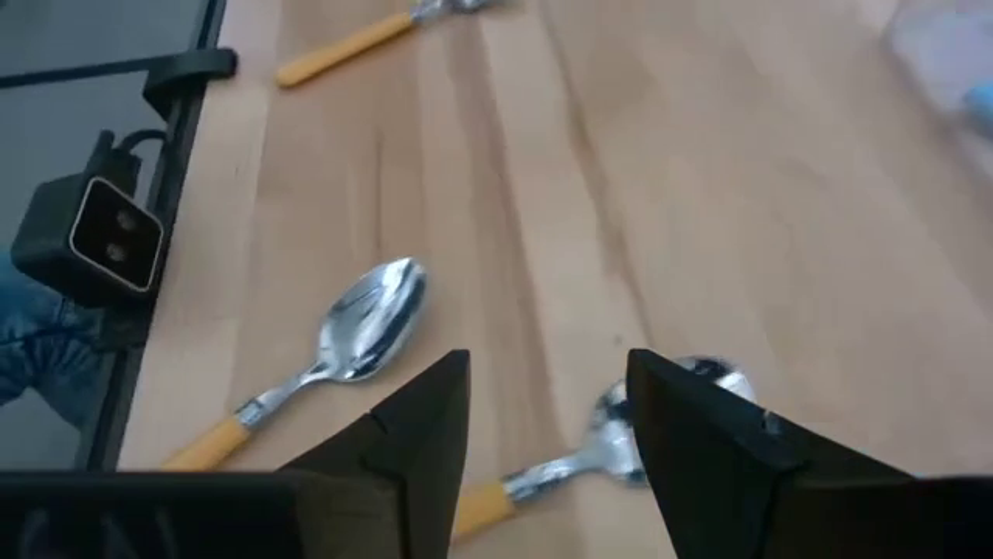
the small black box seen at (89, 233) left or right of hand: left
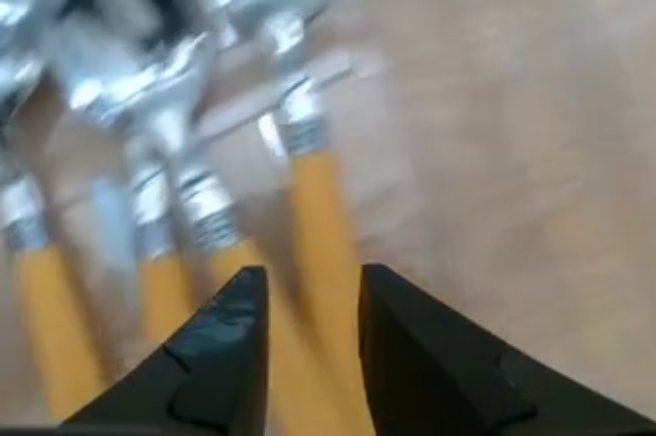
the orange-handled spoons seen at (137, 61) left or right of hand: left
